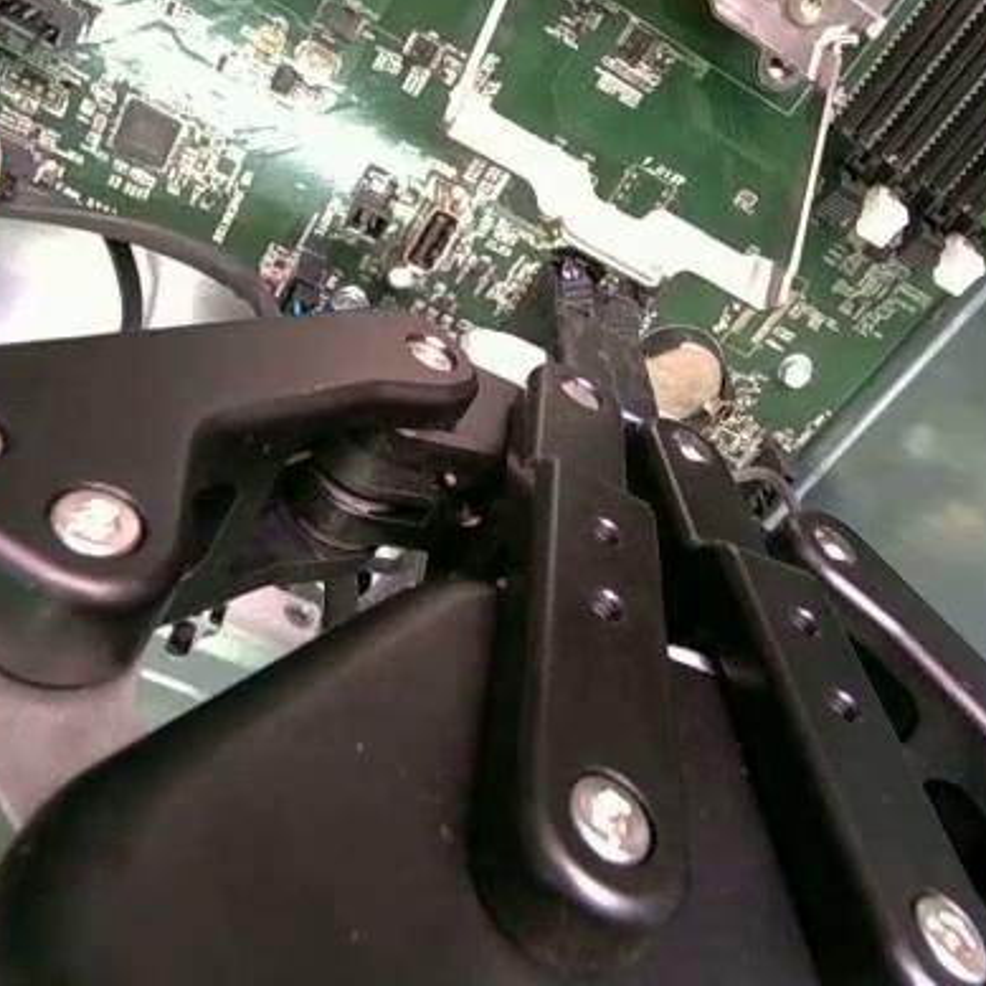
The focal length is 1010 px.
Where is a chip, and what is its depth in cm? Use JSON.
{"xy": [145, 138], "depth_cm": 19.8}
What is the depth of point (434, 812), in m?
0.067
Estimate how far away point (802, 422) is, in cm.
23.5
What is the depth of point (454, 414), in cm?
11.7
